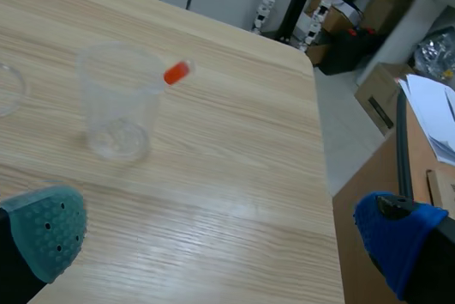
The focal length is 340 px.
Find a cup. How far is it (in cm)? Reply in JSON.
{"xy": [122, 83], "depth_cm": 32.3}
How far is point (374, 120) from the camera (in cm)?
201.5
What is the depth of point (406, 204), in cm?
9.5
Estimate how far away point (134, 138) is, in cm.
33.0
